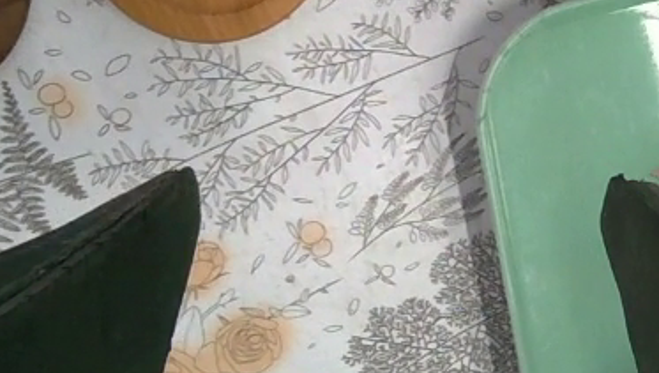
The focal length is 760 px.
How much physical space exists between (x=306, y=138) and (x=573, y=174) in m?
0.117

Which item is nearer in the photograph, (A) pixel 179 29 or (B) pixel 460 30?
(A) pixel 179 29

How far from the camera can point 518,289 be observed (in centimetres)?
33.0

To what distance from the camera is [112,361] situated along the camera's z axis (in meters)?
0.116

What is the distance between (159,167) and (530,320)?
0.172 metres

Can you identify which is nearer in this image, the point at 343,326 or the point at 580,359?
the point at 343,326

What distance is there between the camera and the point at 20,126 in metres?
0.280

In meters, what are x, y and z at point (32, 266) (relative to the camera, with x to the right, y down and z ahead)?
(-0.036, 0.010, 0.100)

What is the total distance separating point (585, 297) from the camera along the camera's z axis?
340mm

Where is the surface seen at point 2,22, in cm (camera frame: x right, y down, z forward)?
(-10.9, -5.6, 26.3)

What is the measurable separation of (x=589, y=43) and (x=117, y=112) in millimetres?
190

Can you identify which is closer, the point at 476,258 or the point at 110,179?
the point at 110,179

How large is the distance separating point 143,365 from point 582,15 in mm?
238

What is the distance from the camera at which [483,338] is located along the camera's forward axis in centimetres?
33.9

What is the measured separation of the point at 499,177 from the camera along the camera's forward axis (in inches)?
12.38

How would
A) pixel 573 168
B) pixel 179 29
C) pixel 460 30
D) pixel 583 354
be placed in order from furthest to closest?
pixel 583 354 → pixel 573 168 → pixel 460 30 → pixel 179 29

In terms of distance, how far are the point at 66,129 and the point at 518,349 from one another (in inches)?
7.85

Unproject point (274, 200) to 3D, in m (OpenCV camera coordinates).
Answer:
(-0.020, 0.005, 0.304)

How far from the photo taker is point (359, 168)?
30.7 centimetres

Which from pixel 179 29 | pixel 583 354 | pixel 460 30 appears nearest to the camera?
pixel 179 29

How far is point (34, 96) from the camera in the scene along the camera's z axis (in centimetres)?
27.7

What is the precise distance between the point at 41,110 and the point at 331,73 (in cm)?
10.5

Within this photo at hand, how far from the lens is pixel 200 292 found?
0.309 meters
